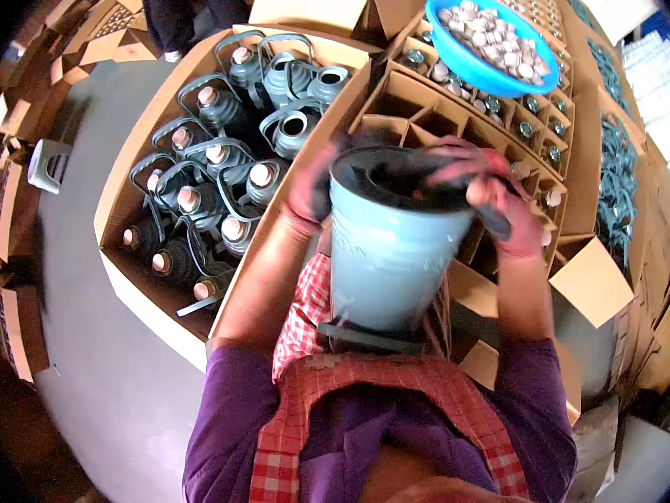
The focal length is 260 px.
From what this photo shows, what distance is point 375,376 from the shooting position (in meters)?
0.230

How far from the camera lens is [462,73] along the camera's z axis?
46.6cm

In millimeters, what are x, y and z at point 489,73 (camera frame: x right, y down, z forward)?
(352, -416, 417)

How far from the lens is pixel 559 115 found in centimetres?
48.0

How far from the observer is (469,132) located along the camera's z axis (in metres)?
0.546

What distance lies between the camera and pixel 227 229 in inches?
19.36

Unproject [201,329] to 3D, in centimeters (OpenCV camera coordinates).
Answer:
(-26.3, 15.2, 44.7)

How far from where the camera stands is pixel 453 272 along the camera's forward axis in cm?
58.9

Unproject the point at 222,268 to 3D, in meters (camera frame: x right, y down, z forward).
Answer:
(-0.252, 0.038, 0.545)

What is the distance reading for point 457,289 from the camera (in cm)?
60.6

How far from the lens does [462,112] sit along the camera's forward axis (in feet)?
1.698

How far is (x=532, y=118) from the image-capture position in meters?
0.496

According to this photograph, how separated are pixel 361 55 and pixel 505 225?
1.660 ft
